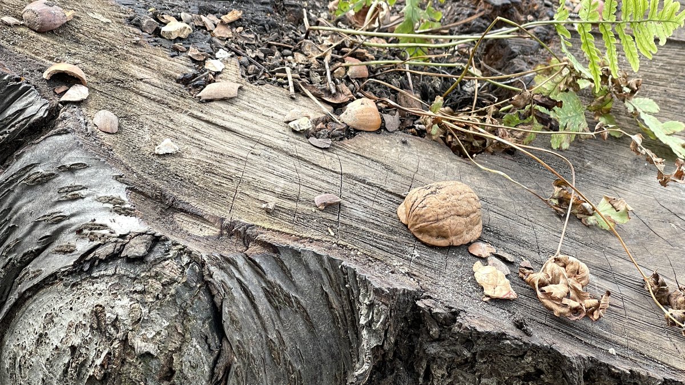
distance from the green leaf at pixel 568,119 to the brown debris at pixel 565,288 is roughly 130 mm
The distance between the lens and the green leaf at pixel 568,119 is 349 mm.
Between the walnut shell at pixel 442,214 and pixel 184,30, the distance is 180 mm.
The camera sees the walnut shell at pixel 442,214 at a depth of 268 mm.
The brown debris at pixel 565,288 sits 252 mm from the camera.
Measured from the camera, pixel 532,6 sits behind pixel 313,309 by 184 mm.
